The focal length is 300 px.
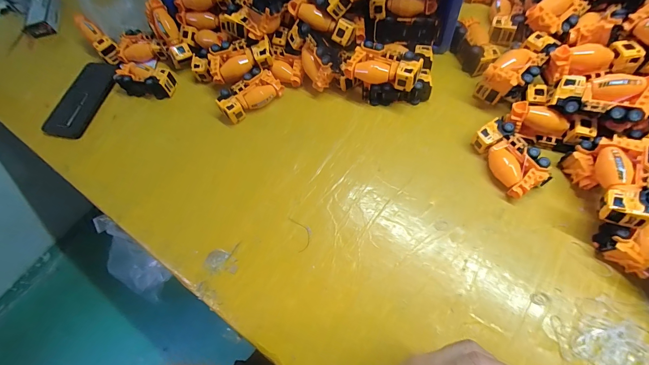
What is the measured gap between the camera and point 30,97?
596 millimetres

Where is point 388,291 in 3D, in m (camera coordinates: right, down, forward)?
(0.078, 0.133, 0.371)

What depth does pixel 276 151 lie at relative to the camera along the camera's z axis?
47.8cm

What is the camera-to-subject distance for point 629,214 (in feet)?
1.050

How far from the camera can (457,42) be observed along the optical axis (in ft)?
1.664

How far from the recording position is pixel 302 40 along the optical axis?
48.6cm

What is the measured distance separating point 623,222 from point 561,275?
0.284 ft

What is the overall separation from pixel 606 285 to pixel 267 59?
54.7 cm

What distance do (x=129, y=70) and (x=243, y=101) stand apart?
0.819ft

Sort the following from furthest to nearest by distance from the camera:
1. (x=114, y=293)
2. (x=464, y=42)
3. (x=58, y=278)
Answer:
1. (x=114, y=293)
2. (x=58, y=278)
3. (x=464, y=42)

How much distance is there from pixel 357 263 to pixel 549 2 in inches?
17.91

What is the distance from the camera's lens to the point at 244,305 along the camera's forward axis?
0.385 metres

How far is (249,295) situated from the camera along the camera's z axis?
15.29 inches

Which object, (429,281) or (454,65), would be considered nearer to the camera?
(429,281)

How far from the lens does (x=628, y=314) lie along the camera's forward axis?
1.097ft

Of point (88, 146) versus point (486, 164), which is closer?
point (486, 164)

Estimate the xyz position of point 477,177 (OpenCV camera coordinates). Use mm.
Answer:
(212, -7, 421)

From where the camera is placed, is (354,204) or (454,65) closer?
(354,204)

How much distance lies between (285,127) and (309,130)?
0.041 meters

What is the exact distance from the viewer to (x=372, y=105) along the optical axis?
0.496m

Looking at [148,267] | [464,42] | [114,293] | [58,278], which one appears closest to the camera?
[464,42]

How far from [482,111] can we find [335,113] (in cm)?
22.8

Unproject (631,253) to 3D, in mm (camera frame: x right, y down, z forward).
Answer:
(338, 78, 333)
